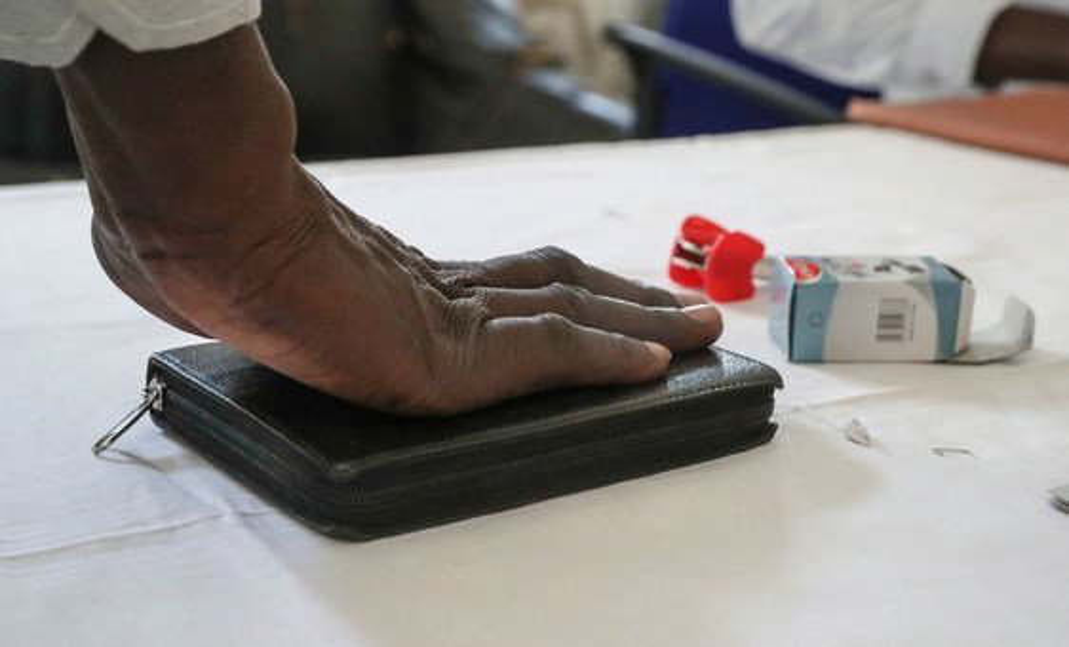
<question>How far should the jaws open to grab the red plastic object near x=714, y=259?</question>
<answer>3.6 centimetres</answer>
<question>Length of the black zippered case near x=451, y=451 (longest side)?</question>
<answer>19.9 centimetres</answer>
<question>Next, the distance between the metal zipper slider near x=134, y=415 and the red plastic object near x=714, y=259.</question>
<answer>30.0 centimetres</answer>
